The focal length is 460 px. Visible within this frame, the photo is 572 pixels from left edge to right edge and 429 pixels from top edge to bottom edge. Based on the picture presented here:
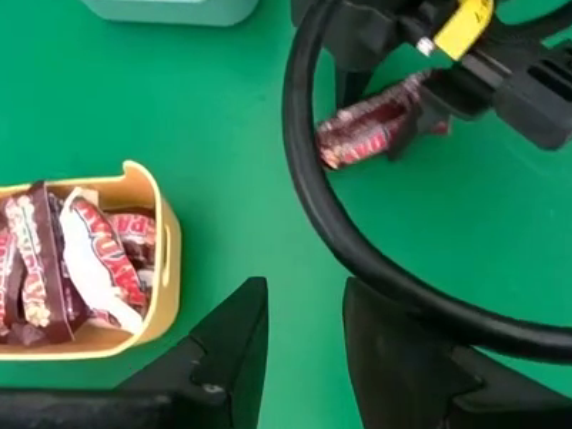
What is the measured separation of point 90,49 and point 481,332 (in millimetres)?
361

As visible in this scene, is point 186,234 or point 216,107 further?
point 216,107

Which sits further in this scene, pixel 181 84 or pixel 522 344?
pixel 181 84

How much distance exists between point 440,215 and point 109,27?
0.282m

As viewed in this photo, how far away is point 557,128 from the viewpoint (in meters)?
0.182

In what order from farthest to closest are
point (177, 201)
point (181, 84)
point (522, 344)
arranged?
point (181, 84)
point (177, 201)
point (522, 344)

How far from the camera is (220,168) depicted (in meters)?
0.305

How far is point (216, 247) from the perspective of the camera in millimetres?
290

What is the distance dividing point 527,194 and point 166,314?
216 mm

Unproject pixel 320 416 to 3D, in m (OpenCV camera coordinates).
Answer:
(0.018, 0.111, 0.254)

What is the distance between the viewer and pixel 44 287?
24.5 cm

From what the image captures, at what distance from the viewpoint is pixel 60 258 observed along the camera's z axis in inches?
9.74

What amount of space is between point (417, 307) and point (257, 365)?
1.17 inches

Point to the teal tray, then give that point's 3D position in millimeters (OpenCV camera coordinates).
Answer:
(218, 3), at (-45, -141, 305)

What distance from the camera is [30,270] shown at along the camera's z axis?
249 mm

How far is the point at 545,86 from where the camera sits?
0.188 metres

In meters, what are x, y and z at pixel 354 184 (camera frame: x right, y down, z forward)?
(0.042, -0.018, 0.290)

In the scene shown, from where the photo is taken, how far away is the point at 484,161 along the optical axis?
0.283m
